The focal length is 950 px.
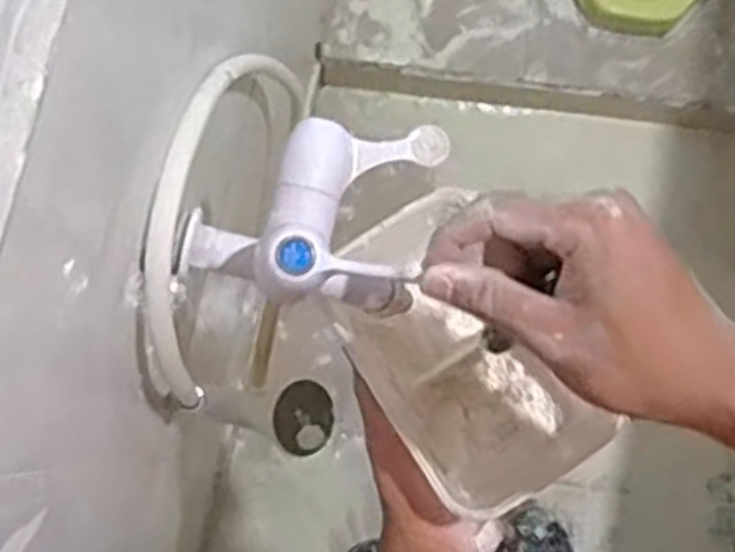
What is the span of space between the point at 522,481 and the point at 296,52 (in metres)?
0.872

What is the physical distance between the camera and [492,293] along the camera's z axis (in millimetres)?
410

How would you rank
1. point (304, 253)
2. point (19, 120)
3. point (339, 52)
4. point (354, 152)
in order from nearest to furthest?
point (19, 120), point (304, 253), point (354, 152), point (339, 52)

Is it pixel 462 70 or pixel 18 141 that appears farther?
pixel 462 70

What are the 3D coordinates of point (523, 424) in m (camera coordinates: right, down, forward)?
(0.096, 0.091, 0.590)

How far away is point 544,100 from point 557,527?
605 millimetres

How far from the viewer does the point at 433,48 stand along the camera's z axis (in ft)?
4.472

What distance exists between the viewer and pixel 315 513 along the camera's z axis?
1.332 meters

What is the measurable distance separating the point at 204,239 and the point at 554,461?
0.842 feet

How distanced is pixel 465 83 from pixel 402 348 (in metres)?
0.823

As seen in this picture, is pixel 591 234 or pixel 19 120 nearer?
pixel 19 120

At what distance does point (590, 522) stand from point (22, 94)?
1.216 meters

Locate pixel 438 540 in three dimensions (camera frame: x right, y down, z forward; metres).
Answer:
(0.041, 0.153, 0.554)

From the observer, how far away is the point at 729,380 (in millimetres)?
385

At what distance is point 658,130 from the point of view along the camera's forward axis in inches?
54.41

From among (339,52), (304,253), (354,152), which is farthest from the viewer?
(339,52)

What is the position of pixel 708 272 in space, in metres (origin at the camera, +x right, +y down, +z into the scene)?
(0.489, -0.005, 1.395)

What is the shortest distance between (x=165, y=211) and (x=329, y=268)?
100mm

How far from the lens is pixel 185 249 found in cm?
48.6

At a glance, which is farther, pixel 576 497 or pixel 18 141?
pixel 576 497

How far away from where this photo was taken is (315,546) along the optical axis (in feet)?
4.330

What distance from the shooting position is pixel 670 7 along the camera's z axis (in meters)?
1.363

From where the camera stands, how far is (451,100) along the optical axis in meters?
1.388
